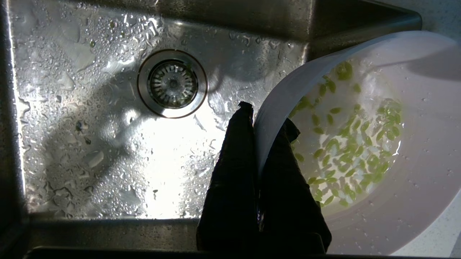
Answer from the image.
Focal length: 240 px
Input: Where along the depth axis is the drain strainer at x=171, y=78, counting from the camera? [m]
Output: Approx. 0.401 metres
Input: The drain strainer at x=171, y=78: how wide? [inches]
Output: Approx. 4.5 inches
